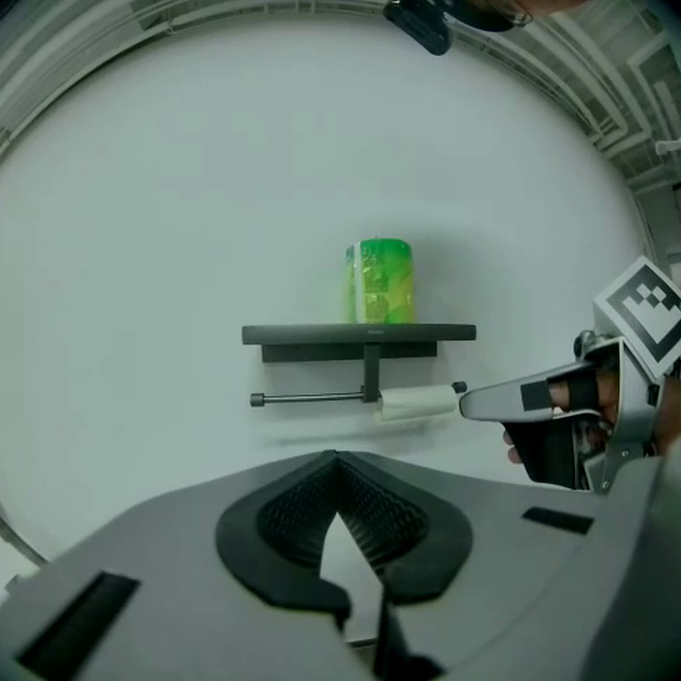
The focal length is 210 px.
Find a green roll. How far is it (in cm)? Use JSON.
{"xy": [378, 265], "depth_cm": 22.7}
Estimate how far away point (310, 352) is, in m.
0.308
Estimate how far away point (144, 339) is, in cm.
28.0
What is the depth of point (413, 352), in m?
0.329
